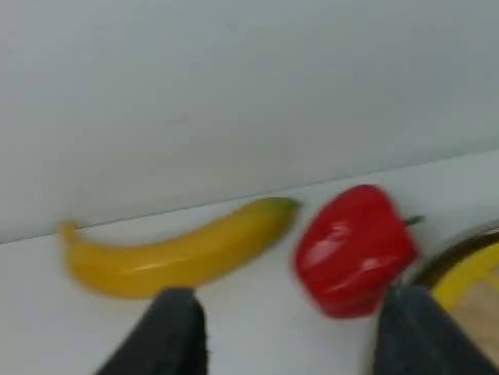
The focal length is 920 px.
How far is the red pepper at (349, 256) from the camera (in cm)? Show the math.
Real size ≈ 7.9 cm
Edge pixels: (305, 286), (403, 221)
Apparent size = √((403 − 305)² + (286 − 221)²) = 118 px
Distance from the camera = focal length × real size / apparent size = 920 × 7.9 / 118 = 61.6 cm
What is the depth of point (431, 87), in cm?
69.7
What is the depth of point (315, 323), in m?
0.649
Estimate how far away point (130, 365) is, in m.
0.093
